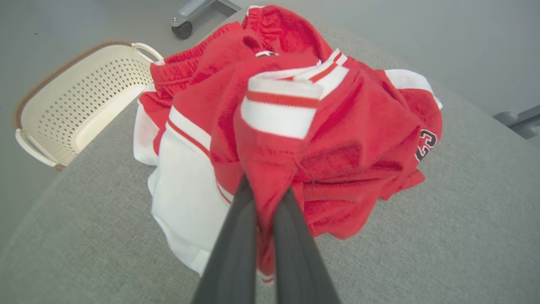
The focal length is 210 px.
Question: What is the distance between the camera and the spot at (218,14)?
Answer: 78.9 cm

Question: What is the distance between the camera and the spot at (190,28)?
Answer: 72.1 cm

Question: What is the distance between the camera and the spot at (172,204)?
Answer: 14.7 cm

Question: What is the distance between the camera and the spot at (485,154)?
Answer: 24.8 cm

